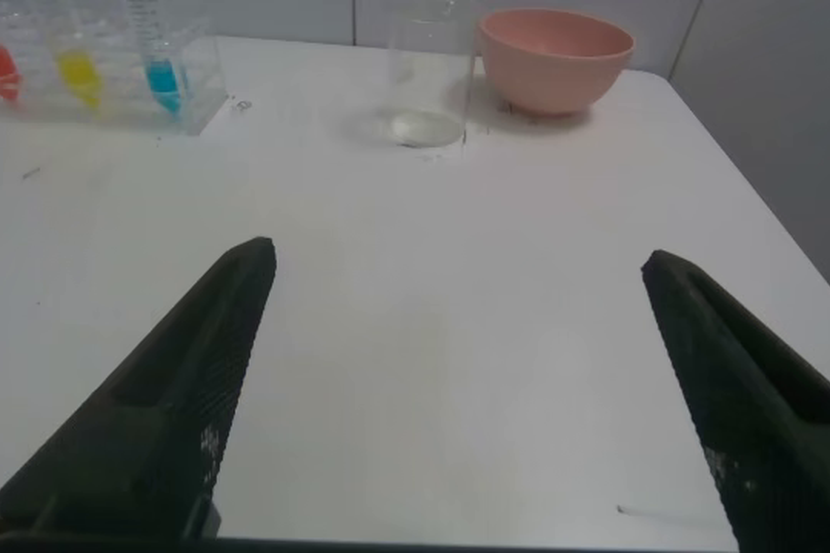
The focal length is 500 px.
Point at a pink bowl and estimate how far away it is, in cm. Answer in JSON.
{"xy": [552, 60], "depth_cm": 42.3}
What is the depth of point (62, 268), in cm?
30.6
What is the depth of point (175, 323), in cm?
9.0
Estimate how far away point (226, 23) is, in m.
0.611
